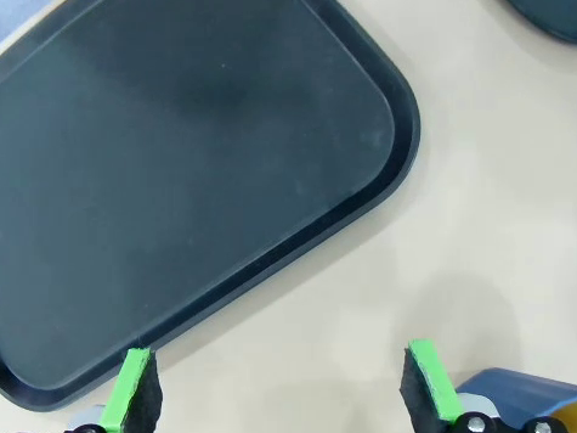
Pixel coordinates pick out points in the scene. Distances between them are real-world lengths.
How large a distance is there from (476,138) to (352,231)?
0.100m

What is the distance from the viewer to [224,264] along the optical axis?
10.08 inches

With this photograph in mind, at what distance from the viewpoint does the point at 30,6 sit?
1359mm

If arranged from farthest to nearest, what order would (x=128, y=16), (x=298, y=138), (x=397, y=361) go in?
1. (x=128, y=16)
2. (x=298, y=138)
3. (x=397, y=361)

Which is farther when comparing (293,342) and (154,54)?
(154,54)

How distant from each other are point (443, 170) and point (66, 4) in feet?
1.015

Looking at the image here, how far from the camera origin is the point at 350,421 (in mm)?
239

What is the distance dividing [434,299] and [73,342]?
0.754ft

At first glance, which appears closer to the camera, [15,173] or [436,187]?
[436,187]

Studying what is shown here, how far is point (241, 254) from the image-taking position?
0.840 feet

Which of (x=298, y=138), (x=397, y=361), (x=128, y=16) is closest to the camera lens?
(x=397, y=361)

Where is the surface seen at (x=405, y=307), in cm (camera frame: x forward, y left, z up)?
(24.7, -6.8, -5.2)

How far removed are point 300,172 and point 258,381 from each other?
0.416 ft

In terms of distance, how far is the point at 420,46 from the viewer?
0.271 m

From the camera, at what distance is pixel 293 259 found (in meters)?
0.239

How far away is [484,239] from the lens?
249 millimetres

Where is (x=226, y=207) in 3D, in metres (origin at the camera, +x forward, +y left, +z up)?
(0.262, 0.037, 0.006)

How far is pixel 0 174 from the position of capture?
28.2 cm

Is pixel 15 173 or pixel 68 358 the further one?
pixel 15 173

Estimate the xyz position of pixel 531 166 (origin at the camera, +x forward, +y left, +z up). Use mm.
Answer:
(253, -156, 34)

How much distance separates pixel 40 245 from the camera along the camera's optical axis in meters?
0.270

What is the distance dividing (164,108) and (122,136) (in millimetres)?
34

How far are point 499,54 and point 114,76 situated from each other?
26.9 cm
